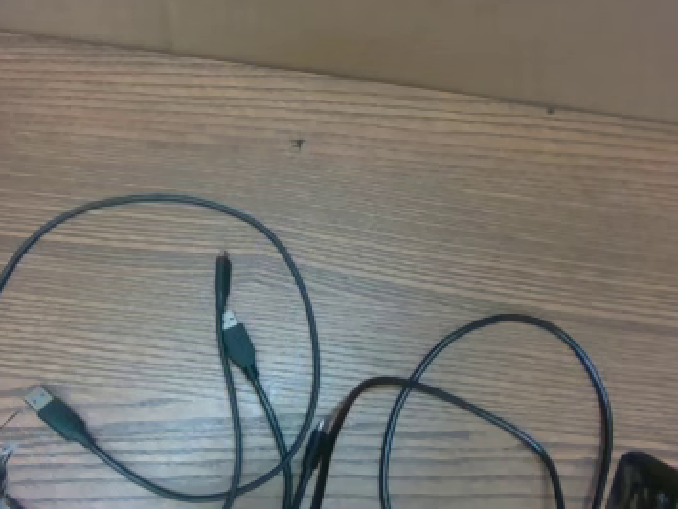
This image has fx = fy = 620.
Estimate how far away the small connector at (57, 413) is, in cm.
39.7
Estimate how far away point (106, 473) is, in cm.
37.3
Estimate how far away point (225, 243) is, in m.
0.429
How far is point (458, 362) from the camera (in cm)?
41.3
